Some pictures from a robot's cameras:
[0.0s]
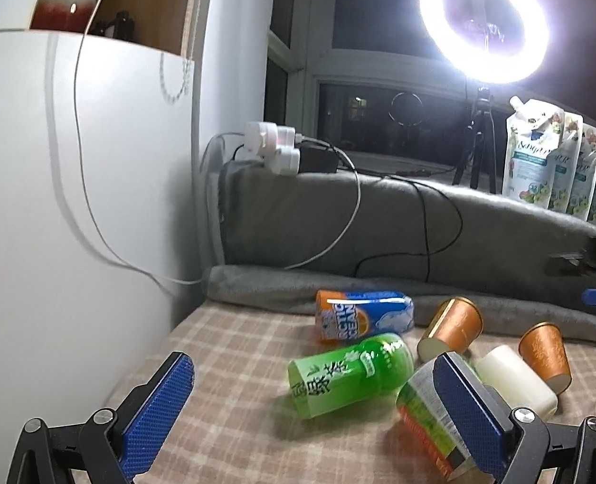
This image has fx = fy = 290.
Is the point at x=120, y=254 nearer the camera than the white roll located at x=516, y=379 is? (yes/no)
No
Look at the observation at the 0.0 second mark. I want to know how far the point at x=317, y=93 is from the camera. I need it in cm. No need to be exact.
108cm
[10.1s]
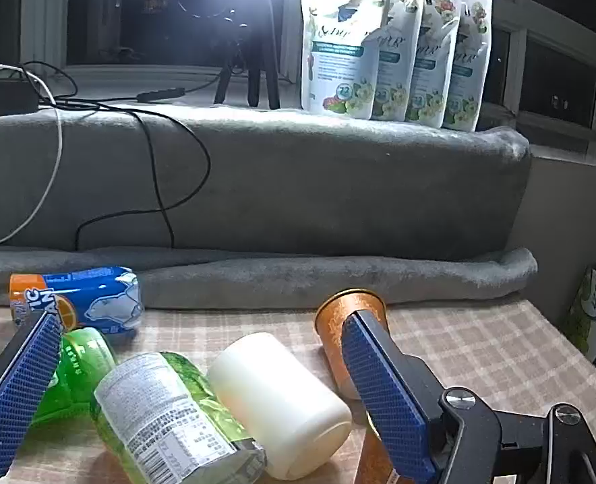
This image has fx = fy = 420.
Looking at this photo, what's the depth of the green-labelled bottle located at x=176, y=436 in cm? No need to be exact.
20cm
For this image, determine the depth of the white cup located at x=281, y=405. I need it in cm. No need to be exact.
26cm
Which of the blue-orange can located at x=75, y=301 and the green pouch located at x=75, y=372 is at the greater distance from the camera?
The blue-orange can
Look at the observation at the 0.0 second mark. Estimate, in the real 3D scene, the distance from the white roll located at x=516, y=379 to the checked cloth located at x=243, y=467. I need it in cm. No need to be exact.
26cm
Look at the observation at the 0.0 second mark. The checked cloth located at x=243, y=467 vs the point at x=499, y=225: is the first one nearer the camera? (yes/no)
Yes
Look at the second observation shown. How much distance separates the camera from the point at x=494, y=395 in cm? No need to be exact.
37cm
